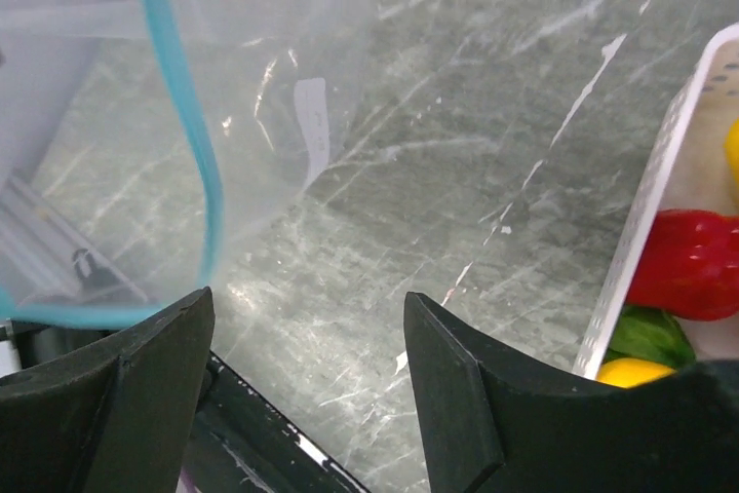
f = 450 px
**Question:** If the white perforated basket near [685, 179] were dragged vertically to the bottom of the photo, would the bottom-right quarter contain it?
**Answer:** Yes.

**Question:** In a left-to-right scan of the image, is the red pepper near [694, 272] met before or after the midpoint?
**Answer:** After.

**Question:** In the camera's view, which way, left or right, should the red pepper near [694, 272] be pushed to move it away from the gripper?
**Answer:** Right.

